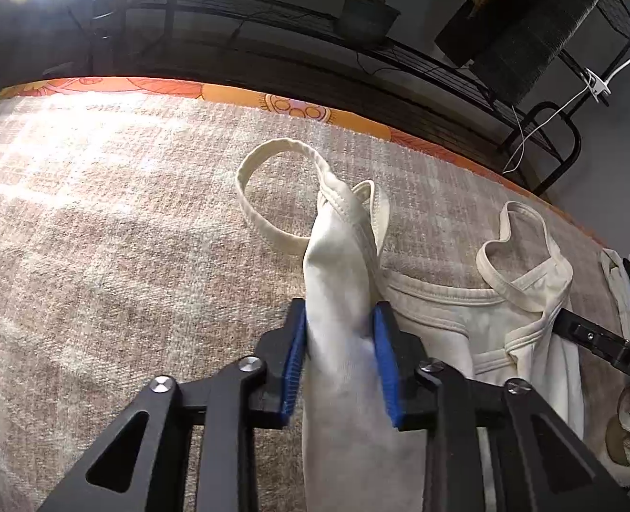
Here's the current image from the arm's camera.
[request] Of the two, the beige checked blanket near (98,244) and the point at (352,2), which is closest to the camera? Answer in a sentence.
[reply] The beige checked blanket near (98,244) is nearer.
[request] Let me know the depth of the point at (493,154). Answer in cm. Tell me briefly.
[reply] Depth: 98.1 centimetres.
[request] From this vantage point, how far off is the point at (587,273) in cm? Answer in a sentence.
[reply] It's 22.9 centimetres away.
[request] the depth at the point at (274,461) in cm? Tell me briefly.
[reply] 8.6 centimetres or so.
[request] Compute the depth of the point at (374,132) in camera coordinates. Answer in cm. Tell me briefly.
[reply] Roughly 20.1 centimetres.
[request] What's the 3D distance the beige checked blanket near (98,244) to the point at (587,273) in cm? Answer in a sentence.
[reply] I get 43.1 centimetres.
